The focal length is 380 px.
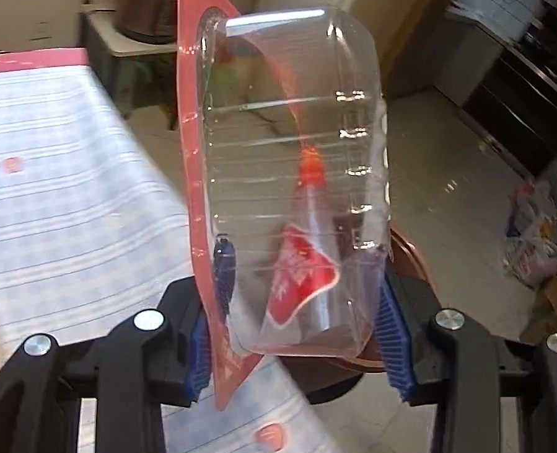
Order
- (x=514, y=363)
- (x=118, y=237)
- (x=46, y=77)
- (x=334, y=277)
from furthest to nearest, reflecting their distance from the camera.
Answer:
(x=46, y=77) → (x=118, y=237) → (x=334, y=277) → (x=514, y=363)

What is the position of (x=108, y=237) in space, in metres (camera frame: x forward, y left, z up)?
(0.346, 0.164, -0.016)

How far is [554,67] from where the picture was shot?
7.963ft

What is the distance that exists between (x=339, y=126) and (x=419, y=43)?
2.050 meters

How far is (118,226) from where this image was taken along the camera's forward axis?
35.3 cm

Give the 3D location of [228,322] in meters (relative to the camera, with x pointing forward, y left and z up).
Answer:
(0.101, 0.013, -0.026)

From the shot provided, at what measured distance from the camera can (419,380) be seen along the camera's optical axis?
0.069 metres

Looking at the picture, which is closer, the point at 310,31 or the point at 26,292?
the point at 310,31

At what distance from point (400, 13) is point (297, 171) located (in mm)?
1745

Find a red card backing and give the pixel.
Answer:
(191,150)

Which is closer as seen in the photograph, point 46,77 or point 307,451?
point 307,451

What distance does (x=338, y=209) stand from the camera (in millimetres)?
88

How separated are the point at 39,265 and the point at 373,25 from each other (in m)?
1.542

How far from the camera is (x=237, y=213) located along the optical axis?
0.298ft

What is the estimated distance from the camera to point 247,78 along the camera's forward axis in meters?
0.085

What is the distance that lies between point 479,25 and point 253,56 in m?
3.209

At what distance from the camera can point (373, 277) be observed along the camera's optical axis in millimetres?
93

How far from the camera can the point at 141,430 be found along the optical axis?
0.181 feet
